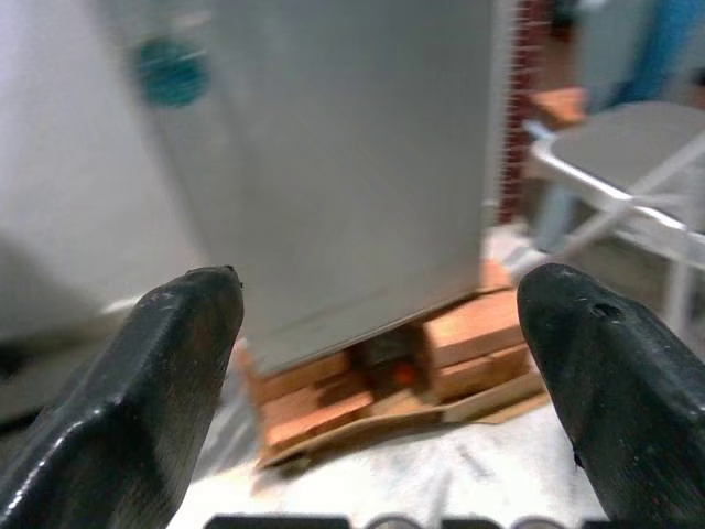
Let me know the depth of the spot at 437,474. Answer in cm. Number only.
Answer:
82.5
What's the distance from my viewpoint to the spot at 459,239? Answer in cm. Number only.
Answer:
78.5
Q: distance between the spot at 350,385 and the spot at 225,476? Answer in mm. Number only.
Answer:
304
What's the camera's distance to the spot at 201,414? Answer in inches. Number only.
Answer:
3.2
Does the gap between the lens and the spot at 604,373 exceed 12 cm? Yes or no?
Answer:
no
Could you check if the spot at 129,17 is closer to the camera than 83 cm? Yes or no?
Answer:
yes
